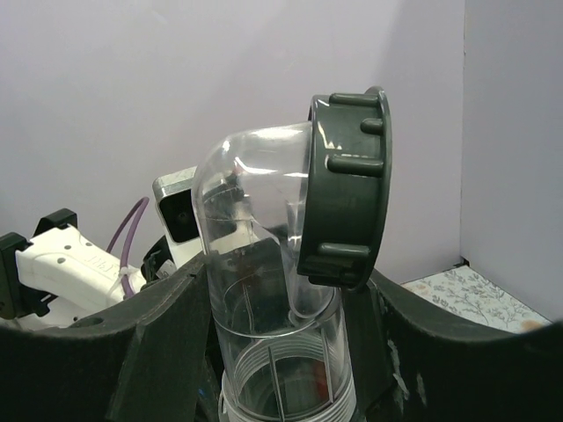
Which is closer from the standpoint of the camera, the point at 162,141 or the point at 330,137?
the point at 330,137

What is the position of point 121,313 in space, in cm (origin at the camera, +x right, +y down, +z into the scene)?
(-3.8, 2.3, 8.2)

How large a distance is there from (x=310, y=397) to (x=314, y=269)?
6.4 cm

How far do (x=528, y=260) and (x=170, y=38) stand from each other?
84.6 centimetres

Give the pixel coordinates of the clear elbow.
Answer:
(256,221)

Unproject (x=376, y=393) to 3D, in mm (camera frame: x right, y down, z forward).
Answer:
(25, 47, 91)

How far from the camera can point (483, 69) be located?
71.8 cm

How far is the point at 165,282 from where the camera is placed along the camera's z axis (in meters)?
0.11

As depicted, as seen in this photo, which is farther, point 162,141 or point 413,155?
point 413,155

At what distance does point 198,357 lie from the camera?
11.4 centimetres

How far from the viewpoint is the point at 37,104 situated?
603 millimetres

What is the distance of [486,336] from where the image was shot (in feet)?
0.20

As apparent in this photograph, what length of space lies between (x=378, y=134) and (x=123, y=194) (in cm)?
69.2

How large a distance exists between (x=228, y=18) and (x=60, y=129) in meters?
0.37

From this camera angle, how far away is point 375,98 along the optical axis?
0.325 feet

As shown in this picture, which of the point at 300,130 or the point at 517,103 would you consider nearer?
the point at 300,130

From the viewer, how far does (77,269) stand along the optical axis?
1.158ft

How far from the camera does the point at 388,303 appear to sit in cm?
8.9
